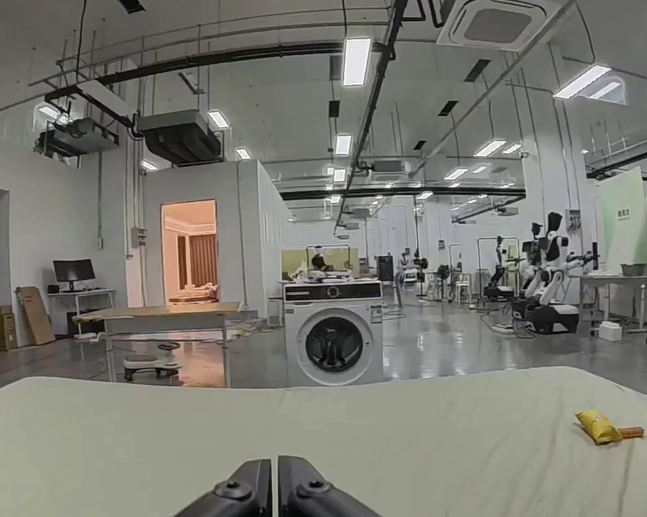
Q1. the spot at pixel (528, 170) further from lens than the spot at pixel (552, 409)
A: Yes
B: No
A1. A

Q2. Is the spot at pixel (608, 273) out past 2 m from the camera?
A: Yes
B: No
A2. A

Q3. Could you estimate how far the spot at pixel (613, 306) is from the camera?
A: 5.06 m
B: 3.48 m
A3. A

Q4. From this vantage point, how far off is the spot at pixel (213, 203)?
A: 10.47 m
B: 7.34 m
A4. B

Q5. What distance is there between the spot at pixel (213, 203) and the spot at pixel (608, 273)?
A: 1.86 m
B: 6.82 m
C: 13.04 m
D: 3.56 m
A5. B

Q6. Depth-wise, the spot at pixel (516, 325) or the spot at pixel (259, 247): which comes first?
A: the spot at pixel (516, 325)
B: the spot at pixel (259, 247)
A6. A

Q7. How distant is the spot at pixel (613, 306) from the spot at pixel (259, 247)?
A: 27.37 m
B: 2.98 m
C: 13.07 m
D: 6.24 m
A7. D

